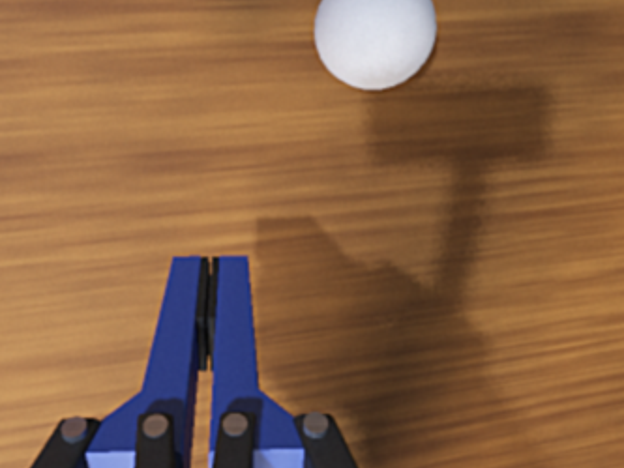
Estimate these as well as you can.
**Give an estimate of the distance between the ball at (x=375, y=27) and point (x=330, y=19).**
0.015 m

**Camera distance of the ball at (x=375, y=27)?**
0.177 m

**Between point (x=60, y=238) and point (x=143, y=126), what's the distance?**
0.054 m

**the depth at point (x=14, y=150)?**
0.197 m

